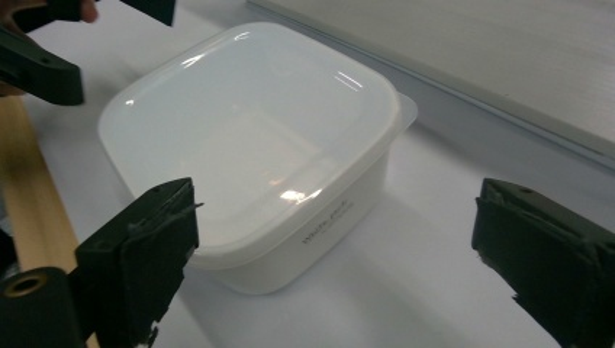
Q: Pixel x=454, y=189 and pixel x=142, y=270: which of them is farther from the lens?
(a) pixel x=454, y=189
(b) pixel x=142, y=270
A: a
Q: which one is more distant pixel x=113, y=321 or pixel x=266, y=289
(a) pixel x=113, y=321
(b) pixel x=266, y=289
A: b
Q: How far off is pixel x=39, y=34 from whoever took this picture?
(a) 14.7 in
(b) 55.5 in
(c) 7.6 in
(d) 28.6 in
A: a
Q: Is pixel x=592, y=29 farther from the camera than pixel x=119, y=102, or is it the other way around?
(a) pixel x=119, y=102
(b) pixel x=592, y=29
A: b
